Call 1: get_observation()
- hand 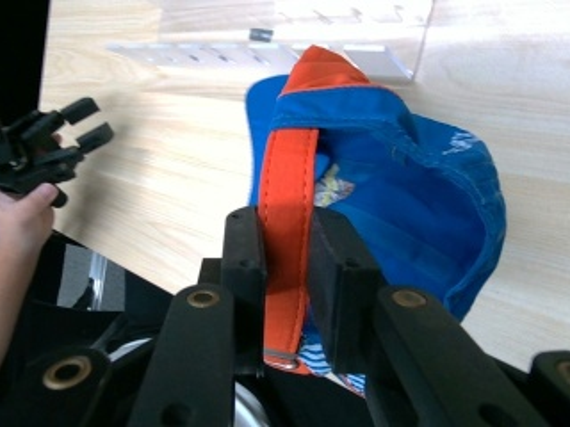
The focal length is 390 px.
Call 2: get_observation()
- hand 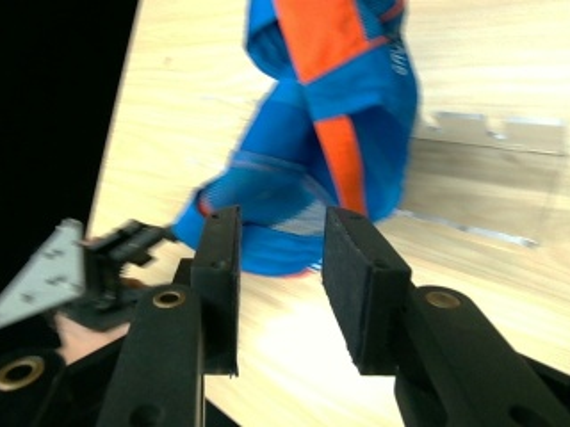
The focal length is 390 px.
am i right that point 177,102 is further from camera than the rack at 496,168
Yep.
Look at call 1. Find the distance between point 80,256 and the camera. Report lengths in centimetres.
The depth is 153.3 cm.
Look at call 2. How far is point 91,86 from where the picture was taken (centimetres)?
Its depth is about 110.0 cm.
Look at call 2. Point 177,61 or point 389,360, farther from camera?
Point 177,61 is the more distant one.
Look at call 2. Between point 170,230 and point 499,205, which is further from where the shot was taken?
Point 170,230 is farther.
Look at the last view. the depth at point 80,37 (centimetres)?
104.0 cm or so.
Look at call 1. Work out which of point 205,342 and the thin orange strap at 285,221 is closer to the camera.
Point 205,342 sits closer.
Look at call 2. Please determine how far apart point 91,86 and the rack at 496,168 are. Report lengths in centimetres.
Best guess: 114.3 cm.
